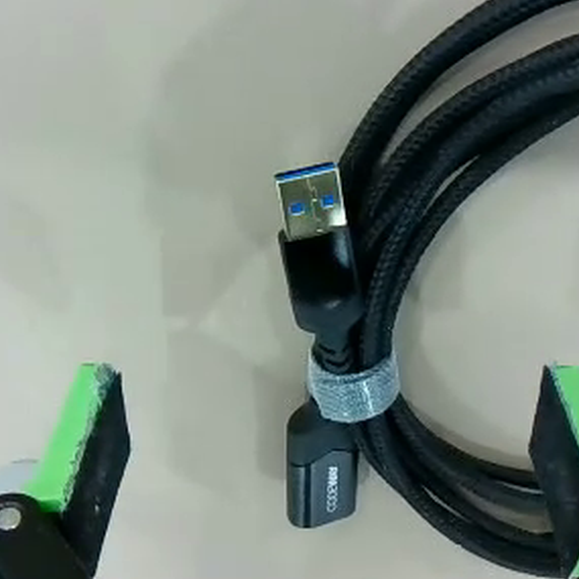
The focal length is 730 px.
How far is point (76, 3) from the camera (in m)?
0.14
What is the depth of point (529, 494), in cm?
17.4
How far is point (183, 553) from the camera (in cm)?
18.8
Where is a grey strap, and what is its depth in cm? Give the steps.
Pixel: (348, 399)
Edges: (309, 388), (399, 386)
Span in pixels = sqrt((399 - 309)^2 + (388 - 386)^2) = 90 px
Actual span ≈ 1.9 cm
Depth = focal length * actual span / span in pixels = 730 * 1.9 / 90 = 15.4 cm
